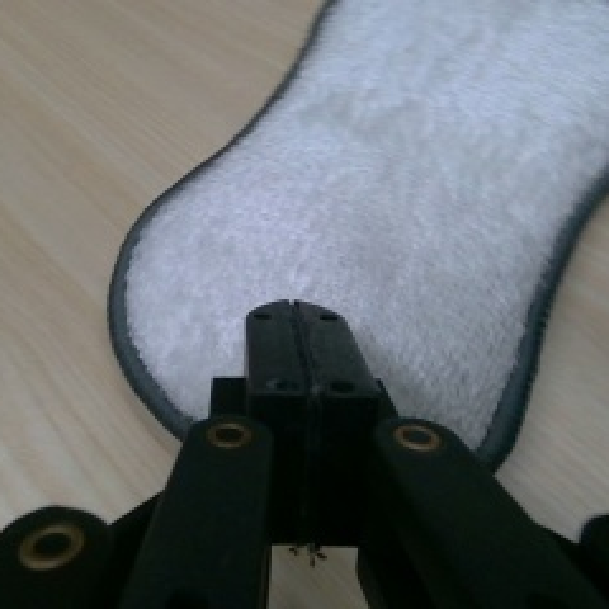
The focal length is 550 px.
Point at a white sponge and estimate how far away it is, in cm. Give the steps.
Position in the image: (463, 117)
Endpoints: (236, 140), (551, 293)
Size in the image = sqrt((551 - 236)^2 + (293 - 140)^2) = 350 px
Real size: about 9.4 cm
Distance = focal length * real size / size in the image = 550 * 9.4 / 350 = 14.8 cm
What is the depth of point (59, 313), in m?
0.147
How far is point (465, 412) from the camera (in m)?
0.109
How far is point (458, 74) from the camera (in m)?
0.165
